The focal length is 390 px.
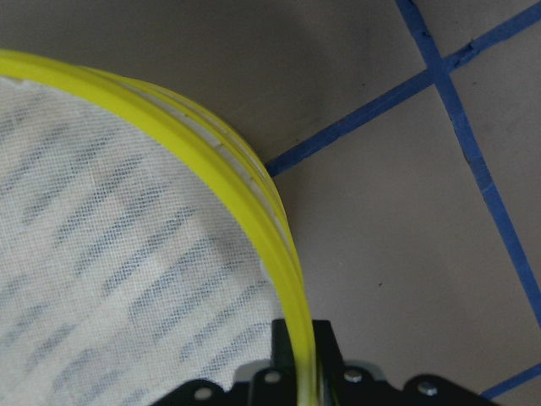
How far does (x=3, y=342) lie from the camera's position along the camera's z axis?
0.17m

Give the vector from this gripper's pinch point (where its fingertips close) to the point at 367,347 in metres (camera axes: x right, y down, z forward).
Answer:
(0.057, 0.047, 0.124)

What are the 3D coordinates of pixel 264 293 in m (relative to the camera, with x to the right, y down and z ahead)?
(-0.003, 0.037, 0.162)

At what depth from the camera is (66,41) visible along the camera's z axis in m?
0.22

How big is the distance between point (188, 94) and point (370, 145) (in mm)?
116

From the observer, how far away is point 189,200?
0.15m

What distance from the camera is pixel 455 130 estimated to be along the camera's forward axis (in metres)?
0.25

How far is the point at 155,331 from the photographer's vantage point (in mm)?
172

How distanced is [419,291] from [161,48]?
23.0cm

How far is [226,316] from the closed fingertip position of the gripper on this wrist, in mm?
33

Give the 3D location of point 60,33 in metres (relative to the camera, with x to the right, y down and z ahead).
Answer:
(-0.120, -0.096, 0.222)

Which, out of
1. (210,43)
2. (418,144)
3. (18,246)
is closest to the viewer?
(18,246)

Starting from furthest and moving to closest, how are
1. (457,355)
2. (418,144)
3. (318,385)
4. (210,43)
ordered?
(457,355) > (418,144) > (210,43) > (318,385)

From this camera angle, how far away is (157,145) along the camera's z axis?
0.15m

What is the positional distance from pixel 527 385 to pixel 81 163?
345mm

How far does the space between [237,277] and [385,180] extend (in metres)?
0.13

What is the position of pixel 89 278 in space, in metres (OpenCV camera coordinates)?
(-0.078, 0.032, 0.167)

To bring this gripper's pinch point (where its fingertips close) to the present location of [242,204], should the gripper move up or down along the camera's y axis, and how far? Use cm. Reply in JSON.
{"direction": "up", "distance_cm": 5.7}

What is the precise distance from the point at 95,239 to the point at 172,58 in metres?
0.12

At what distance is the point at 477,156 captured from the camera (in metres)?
0.25

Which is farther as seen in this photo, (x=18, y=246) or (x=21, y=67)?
(x=18, y=246)

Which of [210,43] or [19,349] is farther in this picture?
[210,43]

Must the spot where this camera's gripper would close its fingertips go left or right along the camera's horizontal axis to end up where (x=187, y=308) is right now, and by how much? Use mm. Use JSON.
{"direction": "left", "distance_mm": 48}

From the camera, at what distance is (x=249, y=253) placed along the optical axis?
0.16 metres

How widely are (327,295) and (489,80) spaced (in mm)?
171

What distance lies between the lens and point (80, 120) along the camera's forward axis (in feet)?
0.47

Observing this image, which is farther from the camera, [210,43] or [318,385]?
[210,43]
